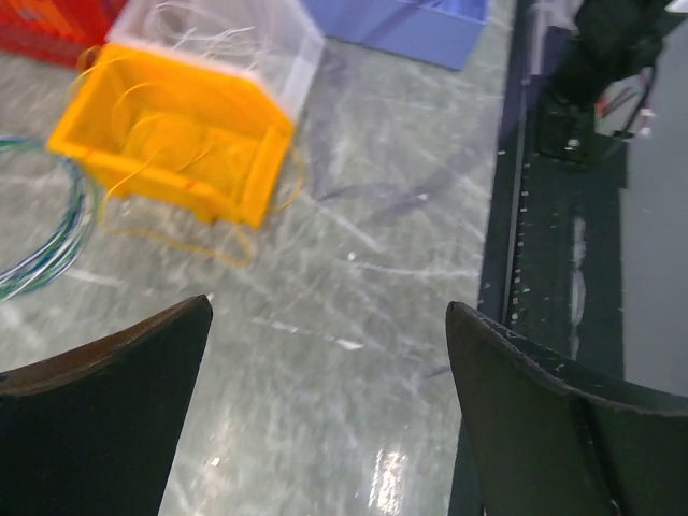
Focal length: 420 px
To line up with the gripper, the red basket seen at 54,31 must be moved to the right in this image.
Sliding the yellow bin seen at 199,140 over to the red basket seen at 54,31 would move it in the image in this vertical direction: up.
The photo shows the red basket seen at 54,31, relative to the yellow bin seen at 199,140, on the left.
